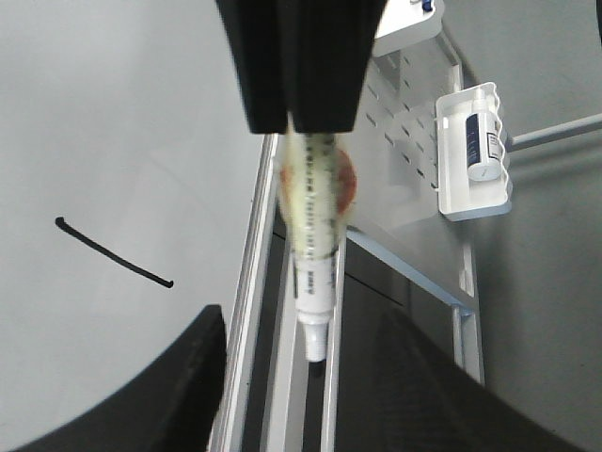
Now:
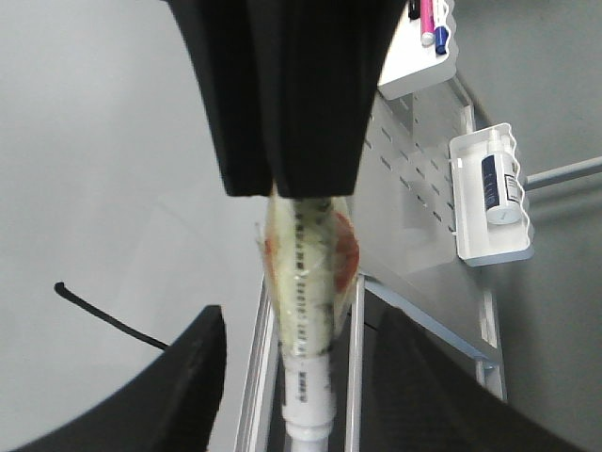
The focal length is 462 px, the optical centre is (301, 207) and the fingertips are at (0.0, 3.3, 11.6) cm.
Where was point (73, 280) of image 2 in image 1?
[72, 217]
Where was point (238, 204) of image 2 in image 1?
[227, 160]
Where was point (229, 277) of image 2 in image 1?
[218, 227]
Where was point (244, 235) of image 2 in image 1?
[232, 189]
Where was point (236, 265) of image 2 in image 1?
[224, 215]
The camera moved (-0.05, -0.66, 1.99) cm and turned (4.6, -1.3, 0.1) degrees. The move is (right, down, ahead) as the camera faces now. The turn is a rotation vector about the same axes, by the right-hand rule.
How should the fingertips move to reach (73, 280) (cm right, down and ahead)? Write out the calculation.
Same point in image 1: (72, 217)
Lens distortion: small, but there's too little parallax to triangulate reliably
Estimated depth ≈ 25.6 cm
Right of the camera = (x − centre x) × depth ÷ focal length = (73 − 301) × 25.6 ÷ 462 = -12.6 cm
Down from the camera = (y − centre y) × depth ÷ focal length = (280 − 207) × 25.6 ÷ 462 = 4.0 cm
Offset = (right, down, depth) − fingertips = (-12.6, 4.0, 25.6) − (0.0, 3.3, 11.6) = (-12.6, 0.7, 14.0) cm
Between the fingers? no
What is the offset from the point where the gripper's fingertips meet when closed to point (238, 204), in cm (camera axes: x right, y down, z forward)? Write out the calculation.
Same point in image 1: (227, 160)
Lens distortion: small
Without the rotation = (227, 160) rotated by (-4.6, 1.3, -0.1) degrees = (238, 197)
Shift in y = 197 − 204 = -7 px, too small to triangulate
Estimated depth ≈ 34.5 cm
Right of the camera = (x − centre x) × depth ÷ focal length = (238 − 301) × 34.5 ÷ 462 = -4.7 cm
Down from the camera = (y − centre y) × depth ÷ focal length = (204 − 207) × 34.5 ÷ 462 = -0.2 cm
Offset = (right, down, depth) − fingertips = (-4.7, -0.2, 34.5) − (0.0, 3.3, 11.6) = (-4.7, -3.5, 22.9) cm
Between the fingers? no
